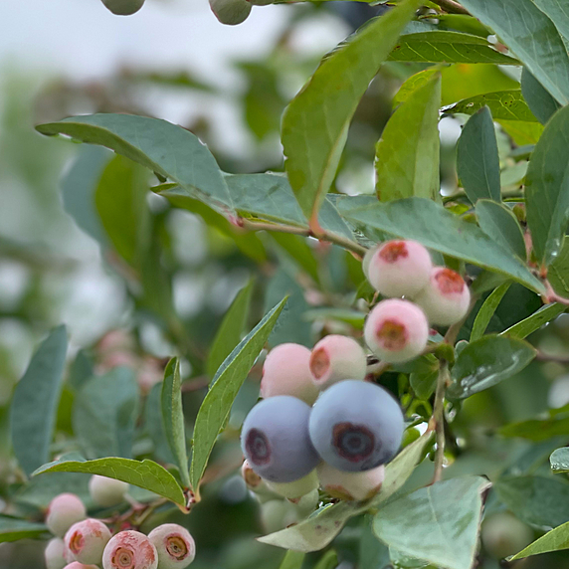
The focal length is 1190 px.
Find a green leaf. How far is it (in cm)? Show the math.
Location: (439, 233)
Edges: (341, 199), (542, 286)
Apparent span = √((542 − 341)² + (286 − 199)²) = 219 px
Real span ≈ 3.9 cm
Depth = focal length × real span ÷ apparent span = 1190 × 3.9 ÷ 219 = 21.2 cm
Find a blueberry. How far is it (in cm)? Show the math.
Location: (356, 426)
Edges: (309, 422), (402, 430)
Apparent span = √((402 − 309)² + (430 − 422)²) = 93 px
Real span ≈ 1.5 cm
Depth = focal length × real span ÷ apparent span = 1190 × 1.5 ÷ 93 = 19.2 cm
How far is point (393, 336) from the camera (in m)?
0.200
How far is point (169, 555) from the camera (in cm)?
24.3
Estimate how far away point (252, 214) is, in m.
0.233
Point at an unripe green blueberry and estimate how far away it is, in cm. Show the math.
Location: (399, 268)
Edges: (367, 276), (431, 261)
Apparent span = √((431 − 367)² + (276 − 261)²) = 66 px
Real span ≈ 1.1 cm
Depth = focal length × real span ÷ apparent span = 1190 × 1.1 ÷ 66 = 19.8 cm
